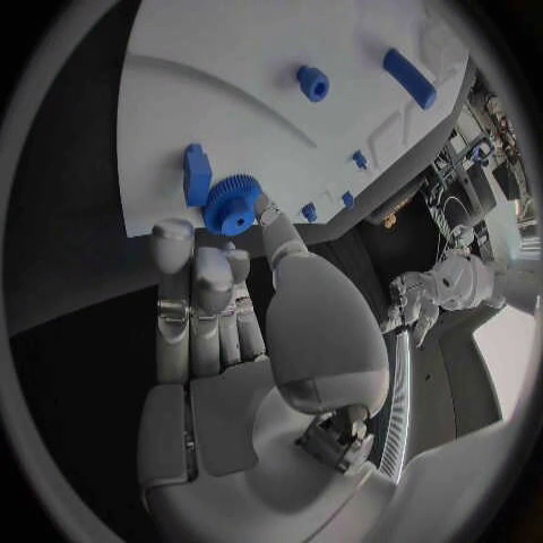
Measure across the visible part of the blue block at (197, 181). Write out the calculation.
Real size: about 3.1 cm
Opposite edges: (197, 144), (197, 207)
Size in pixels = 207 - 144 = 63 px
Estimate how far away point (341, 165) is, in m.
0.165
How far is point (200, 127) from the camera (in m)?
0.067
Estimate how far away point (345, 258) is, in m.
1.397
